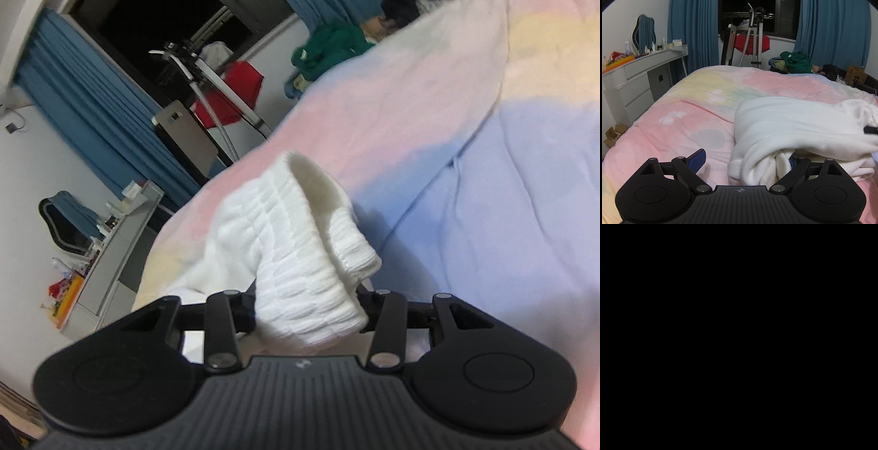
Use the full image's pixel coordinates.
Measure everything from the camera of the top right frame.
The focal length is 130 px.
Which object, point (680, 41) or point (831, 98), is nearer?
point (831, 98)

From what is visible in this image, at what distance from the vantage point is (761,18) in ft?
2.91

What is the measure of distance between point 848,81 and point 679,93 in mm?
2013

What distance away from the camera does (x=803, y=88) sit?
0.52 m

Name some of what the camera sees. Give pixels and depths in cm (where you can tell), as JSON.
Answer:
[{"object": "garment steamer", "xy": [755, 34], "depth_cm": 107.8}, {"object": "cardboard box", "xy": [855, 76]}, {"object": "grey dresser", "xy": [636, 81], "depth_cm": 81.7}, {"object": "bed", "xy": [679, 131]}]

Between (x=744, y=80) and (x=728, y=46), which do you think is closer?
(x=744, y=80)

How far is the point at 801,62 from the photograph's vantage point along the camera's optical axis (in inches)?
48.53

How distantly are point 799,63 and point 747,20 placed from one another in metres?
1.37

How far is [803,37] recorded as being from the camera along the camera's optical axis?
49.68 inches

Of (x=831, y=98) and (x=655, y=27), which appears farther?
(x=655, y=27)

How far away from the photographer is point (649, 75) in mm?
1345

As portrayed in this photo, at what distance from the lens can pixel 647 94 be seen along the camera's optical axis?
0.99 meters

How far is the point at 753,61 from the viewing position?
128.1 centimetres

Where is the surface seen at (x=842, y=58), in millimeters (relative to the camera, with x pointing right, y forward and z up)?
(1476, 1293, 909)

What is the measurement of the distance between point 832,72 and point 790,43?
0.69 metres

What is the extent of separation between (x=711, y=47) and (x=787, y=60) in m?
1.03

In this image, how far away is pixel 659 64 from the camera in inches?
41.93

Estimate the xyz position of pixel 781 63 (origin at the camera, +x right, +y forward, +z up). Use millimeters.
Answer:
(462, 1344, 653)
